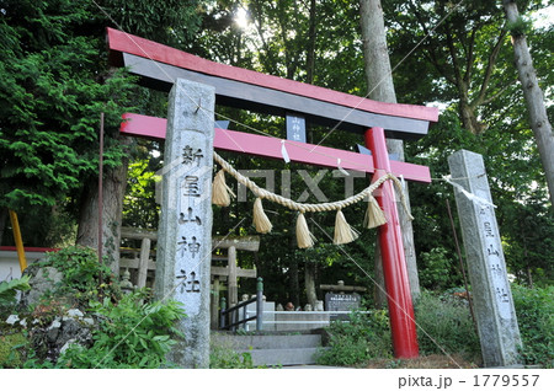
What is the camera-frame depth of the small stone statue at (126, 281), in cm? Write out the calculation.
Edge pixels: (125, 269), (132, 292)
Real size parallel to the image plane ≈ 36.8 cm
Apparent size = √((132 − 125)² + (292 − 269)²) = 24 px
Focal length ≈ 390 px
Distance = focal length × real size ÷ apparent size = 390 × 36.8 ÷ 24 = 598.0 cm
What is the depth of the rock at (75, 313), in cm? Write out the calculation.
Edge pixels: (67, 312), (84, 314)
Real size parallel to the image plane ≈ 15.4 cm
Apparent size = √((84 − 67)² + (314 − 312)²) = 17 px
Distance = focal length × real size ÷ apparent size = 390 × 15.4 ÷ 17 = 353.3 cm
